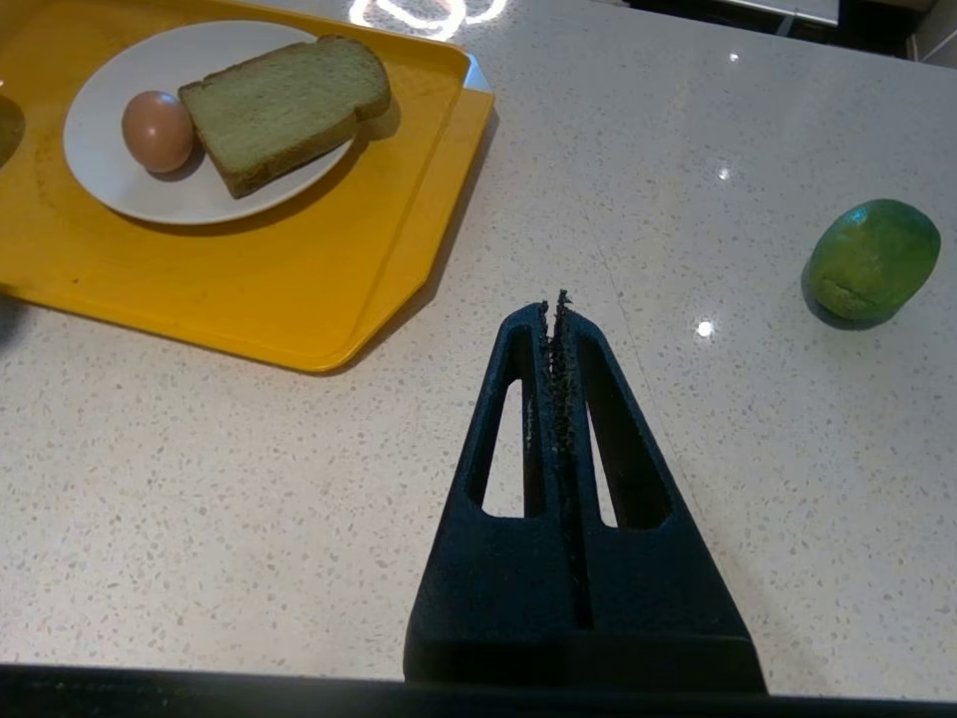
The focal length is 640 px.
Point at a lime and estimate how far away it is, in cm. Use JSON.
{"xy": [875, 252], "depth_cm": 33.5}
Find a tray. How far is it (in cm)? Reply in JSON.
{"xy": [277, 287], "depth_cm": 38.0}
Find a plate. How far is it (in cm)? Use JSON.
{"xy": [192, 51], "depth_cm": 46.3}
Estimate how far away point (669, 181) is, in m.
0.44
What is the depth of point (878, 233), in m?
0.33
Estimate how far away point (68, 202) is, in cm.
41.2
